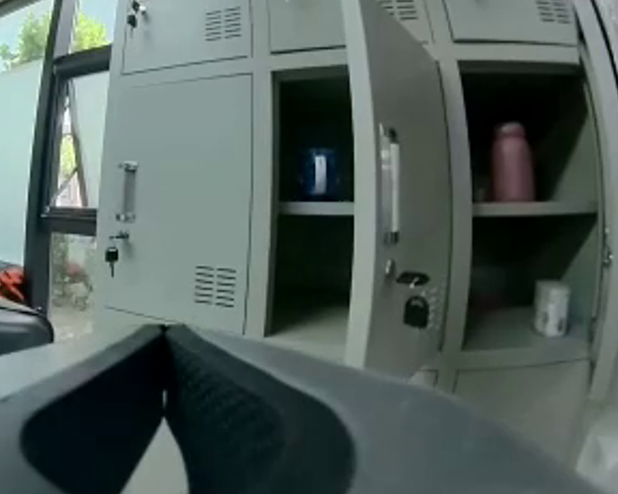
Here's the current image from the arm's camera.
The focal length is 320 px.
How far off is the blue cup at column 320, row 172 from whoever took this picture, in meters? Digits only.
0.538
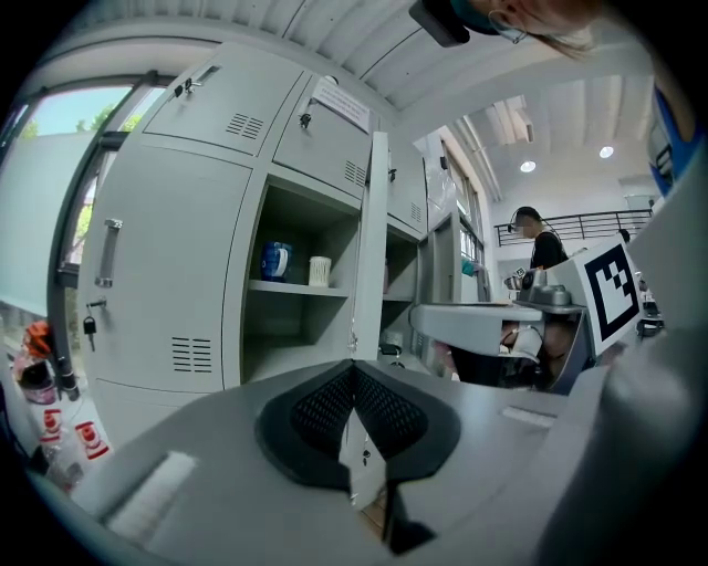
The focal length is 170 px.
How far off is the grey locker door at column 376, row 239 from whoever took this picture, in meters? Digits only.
0.166
